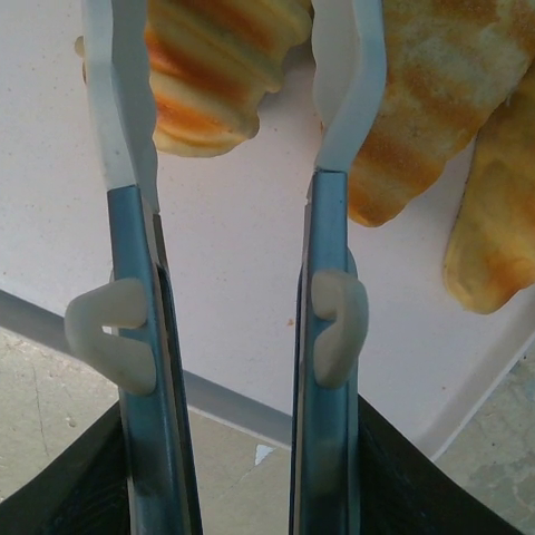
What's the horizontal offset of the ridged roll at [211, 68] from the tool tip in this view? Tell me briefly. 0.009m to the left, more or less.
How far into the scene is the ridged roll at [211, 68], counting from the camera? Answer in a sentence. Its depth is about 0.132m.
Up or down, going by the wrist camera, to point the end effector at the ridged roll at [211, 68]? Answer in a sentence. It's up.
